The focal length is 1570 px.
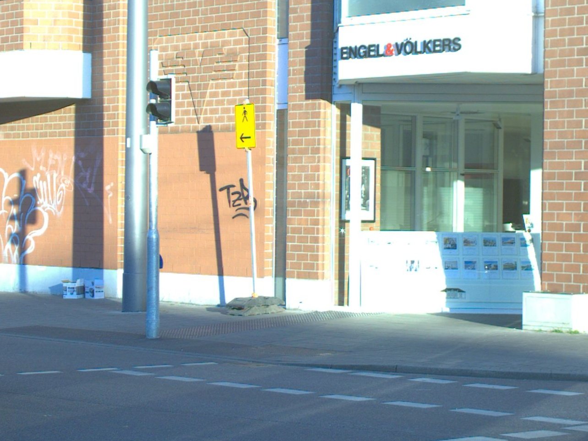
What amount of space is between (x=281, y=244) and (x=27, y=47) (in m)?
5.78

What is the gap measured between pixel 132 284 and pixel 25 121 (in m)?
3.94

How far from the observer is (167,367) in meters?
15.8

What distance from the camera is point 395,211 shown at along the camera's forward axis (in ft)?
76.0

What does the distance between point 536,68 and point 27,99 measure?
10.6m

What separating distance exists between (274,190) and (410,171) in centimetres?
583

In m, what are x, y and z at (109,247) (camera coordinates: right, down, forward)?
(-3.02, 0.43, 25.65)

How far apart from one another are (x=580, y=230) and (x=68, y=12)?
992cm

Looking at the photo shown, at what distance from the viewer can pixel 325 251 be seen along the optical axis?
22.4 meters

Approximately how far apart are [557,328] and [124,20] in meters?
9.67

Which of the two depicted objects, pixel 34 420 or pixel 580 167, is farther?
pixel 580 167

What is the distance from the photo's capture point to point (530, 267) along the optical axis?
22.3 m

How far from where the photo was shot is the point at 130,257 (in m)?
25.3

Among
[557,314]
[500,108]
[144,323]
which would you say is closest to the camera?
[557,314]

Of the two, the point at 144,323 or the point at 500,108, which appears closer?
the point at 144,323

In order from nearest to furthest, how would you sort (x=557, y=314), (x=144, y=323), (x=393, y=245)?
(x=557, y=314)
(x=144, y=323)
(x=393, y=245)

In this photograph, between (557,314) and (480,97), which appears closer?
(557,314)

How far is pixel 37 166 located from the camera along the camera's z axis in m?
27.0

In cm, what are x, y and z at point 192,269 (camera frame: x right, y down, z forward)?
(-157, 76, 2426)

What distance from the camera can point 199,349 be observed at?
1796 centimetres

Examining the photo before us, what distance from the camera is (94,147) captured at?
25.9m

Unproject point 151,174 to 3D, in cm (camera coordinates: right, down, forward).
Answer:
(-207, -67, 2287)

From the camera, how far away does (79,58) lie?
83.2ft
